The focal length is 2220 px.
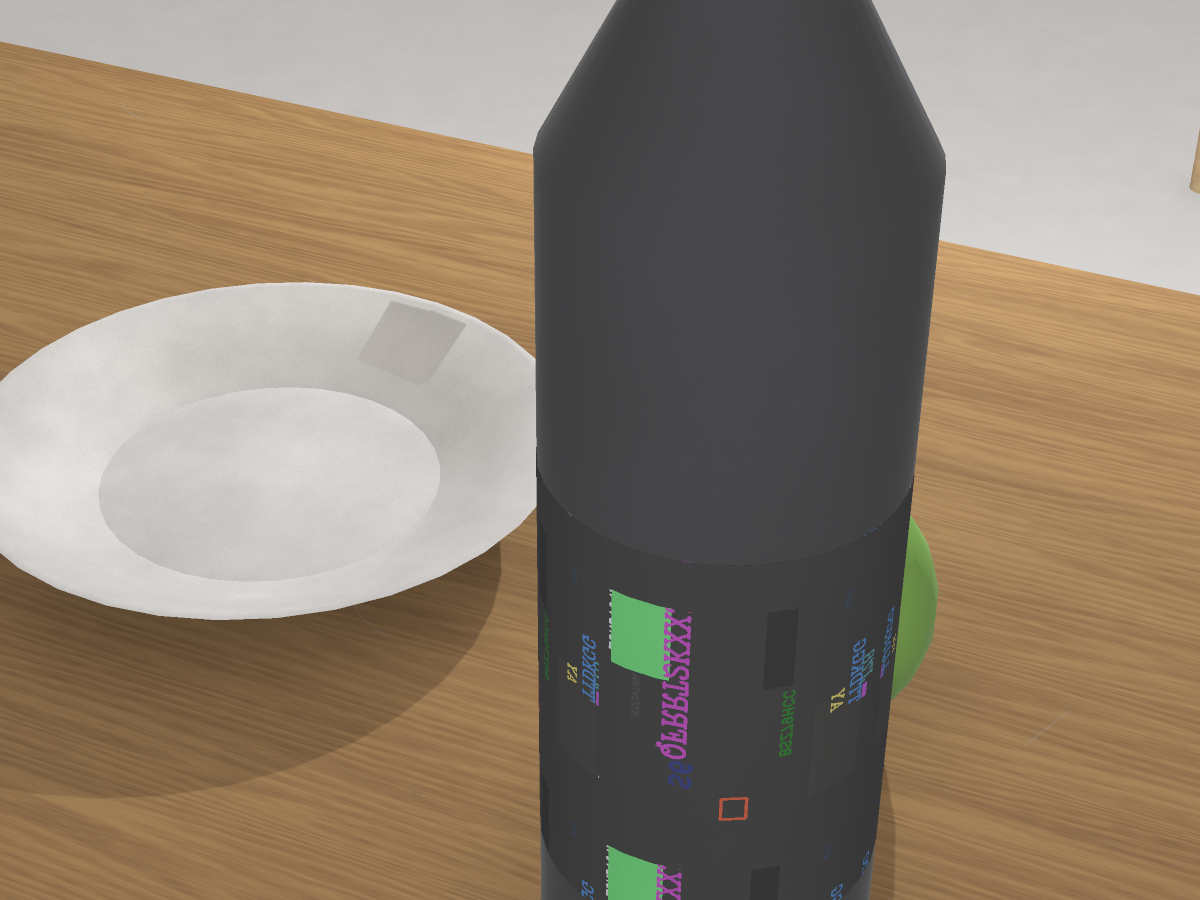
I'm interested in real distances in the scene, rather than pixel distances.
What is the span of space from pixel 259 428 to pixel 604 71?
374mm

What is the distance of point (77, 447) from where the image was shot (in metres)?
0.778

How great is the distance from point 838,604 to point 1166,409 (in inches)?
14.23

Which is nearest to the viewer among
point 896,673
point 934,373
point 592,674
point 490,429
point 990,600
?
point 592,674

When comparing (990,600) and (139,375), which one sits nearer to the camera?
(990,600)

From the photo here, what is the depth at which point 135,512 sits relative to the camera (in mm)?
753

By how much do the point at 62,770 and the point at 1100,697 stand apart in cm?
31.4

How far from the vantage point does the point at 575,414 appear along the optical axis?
0.479 metres

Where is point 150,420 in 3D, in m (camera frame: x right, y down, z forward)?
(-0.162, -0.011, 0.799)

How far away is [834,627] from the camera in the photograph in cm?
49.9

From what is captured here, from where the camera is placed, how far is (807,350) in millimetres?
452

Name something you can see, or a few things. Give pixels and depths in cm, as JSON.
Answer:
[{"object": "plate", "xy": [265, 450], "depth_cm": 78.5}]

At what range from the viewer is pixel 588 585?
1.643 feet

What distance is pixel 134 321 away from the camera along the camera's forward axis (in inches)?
32.43

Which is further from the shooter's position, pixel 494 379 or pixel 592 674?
pixel 494 379

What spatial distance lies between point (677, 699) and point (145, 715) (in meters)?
0.231

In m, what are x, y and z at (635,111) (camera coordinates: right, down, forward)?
(0.007, -0.067, 0.442)

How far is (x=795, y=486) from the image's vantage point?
18.55 inches
